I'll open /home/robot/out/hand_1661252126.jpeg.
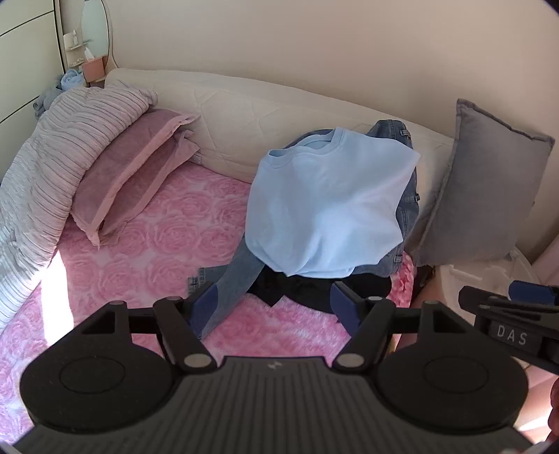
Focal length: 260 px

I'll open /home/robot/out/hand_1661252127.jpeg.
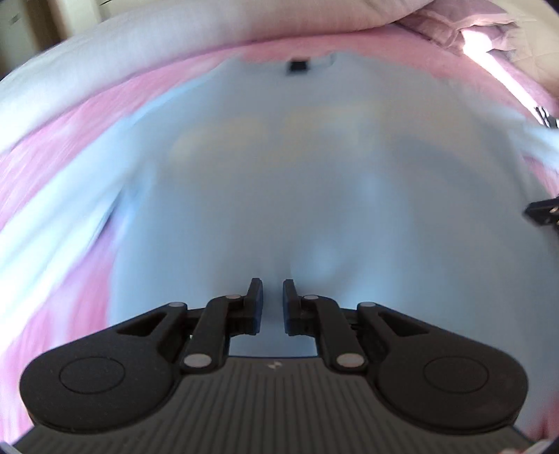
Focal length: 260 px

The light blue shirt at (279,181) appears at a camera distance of 210 millimetres.
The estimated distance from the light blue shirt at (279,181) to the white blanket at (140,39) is 433 millimetres.
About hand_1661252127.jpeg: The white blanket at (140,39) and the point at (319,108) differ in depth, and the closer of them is the point at (319,108).
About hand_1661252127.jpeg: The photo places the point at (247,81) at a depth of 326 millimetres.
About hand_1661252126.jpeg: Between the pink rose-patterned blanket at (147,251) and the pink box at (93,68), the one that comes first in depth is the pink rose-patterned blanket.
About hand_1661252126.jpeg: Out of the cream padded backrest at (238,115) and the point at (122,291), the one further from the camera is the cream padded backrest at (238,115).
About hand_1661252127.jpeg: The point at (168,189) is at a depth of 213 millimetres.
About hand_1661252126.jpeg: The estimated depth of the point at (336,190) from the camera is 433 millimetres.
